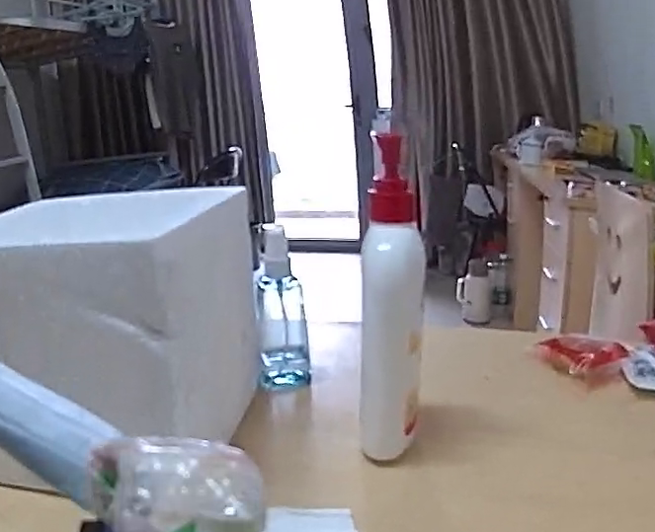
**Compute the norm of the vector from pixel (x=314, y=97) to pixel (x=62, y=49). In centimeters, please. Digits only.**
158

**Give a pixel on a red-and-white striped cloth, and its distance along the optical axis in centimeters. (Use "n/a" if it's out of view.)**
n/a

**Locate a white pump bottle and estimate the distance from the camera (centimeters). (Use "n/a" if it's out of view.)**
(x=391, y=344), 35 centimetres

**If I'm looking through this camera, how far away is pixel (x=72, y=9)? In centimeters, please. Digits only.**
284

